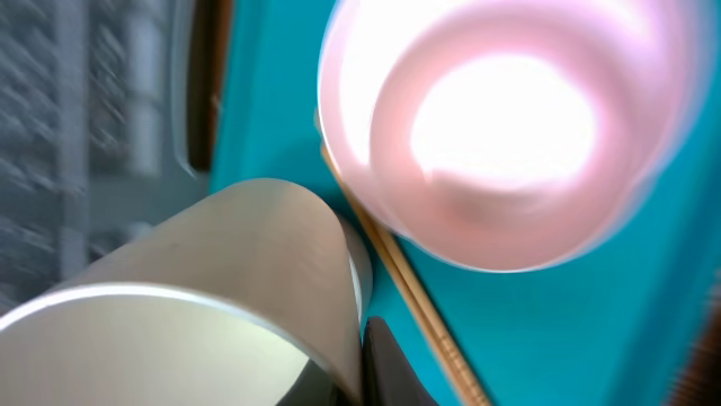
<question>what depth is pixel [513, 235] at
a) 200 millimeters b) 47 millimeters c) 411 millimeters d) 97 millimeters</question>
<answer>a</answer>
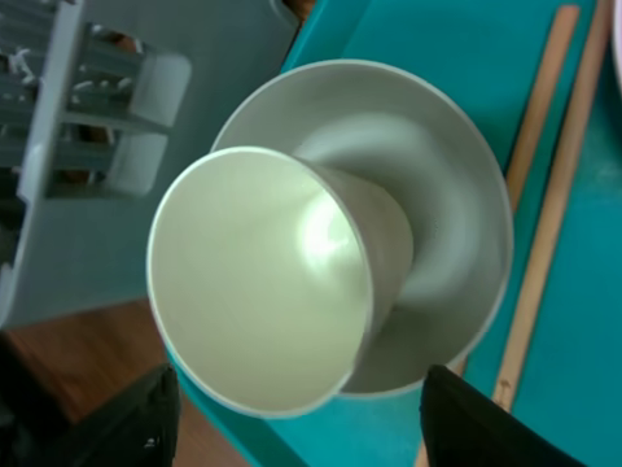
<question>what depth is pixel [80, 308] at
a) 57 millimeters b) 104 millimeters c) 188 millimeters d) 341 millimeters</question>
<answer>c</answer>
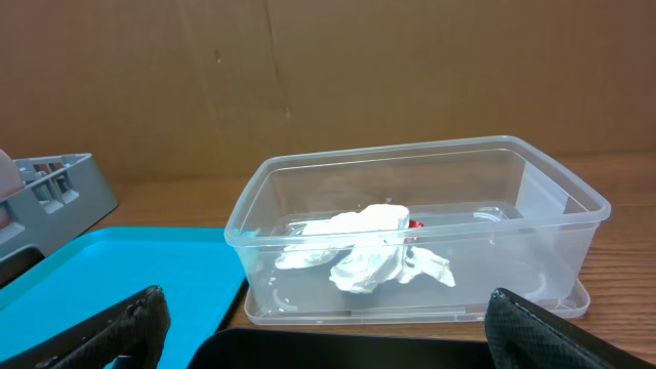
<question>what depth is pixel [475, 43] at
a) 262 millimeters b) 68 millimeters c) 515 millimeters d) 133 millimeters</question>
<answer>c</answer>
